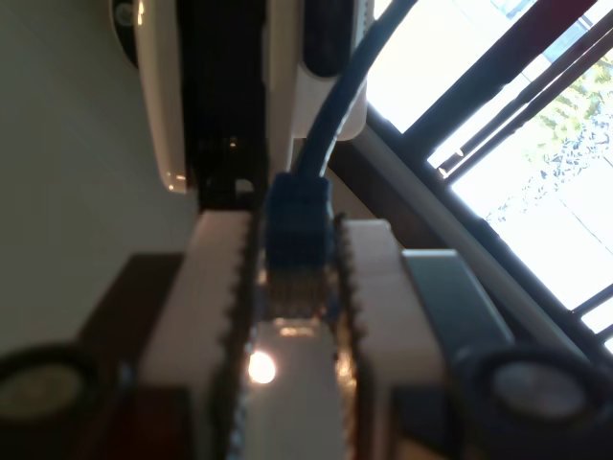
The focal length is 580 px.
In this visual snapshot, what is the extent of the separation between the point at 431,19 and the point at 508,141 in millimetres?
585

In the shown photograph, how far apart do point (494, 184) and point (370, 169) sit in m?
0.558

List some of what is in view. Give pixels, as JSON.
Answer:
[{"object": "bright-blue cable", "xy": [335, 124]}]

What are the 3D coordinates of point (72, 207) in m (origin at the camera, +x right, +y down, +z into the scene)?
(-0.571, -0.065, 1.445)

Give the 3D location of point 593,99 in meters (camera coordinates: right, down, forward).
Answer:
(1.135, -0.528, 2.310)

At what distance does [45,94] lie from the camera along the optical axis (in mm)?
1475

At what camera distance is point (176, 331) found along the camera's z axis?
6.2 cm

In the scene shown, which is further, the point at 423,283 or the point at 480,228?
the point at 480,228

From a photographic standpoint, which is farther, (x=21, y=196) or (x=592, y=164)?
(x=592, y=164)

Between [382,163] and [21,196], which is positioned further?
[382,163]

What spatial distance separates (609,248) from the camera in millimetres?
2310

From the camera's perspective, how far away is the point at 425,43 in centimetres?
240.4

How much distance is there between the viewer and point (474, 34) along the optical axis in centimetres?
235.6

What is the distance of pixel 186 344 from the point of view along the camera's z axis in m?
0.059

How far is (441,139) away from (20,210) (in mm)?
1556

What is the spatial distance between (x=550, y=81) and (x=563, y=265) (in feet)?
2.370

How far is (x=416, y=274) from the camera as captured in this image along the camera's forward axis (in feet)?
0.291

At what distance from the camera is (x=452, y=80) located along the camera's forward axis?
2.375 m
